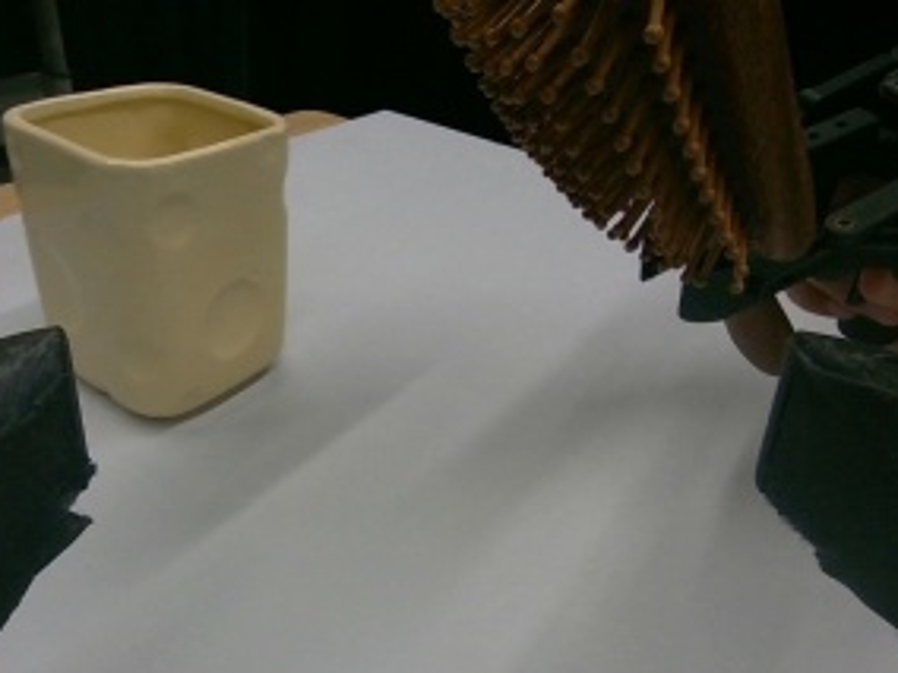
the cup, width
around 9.8 centimeters
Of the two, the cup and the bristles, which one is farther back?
the cup
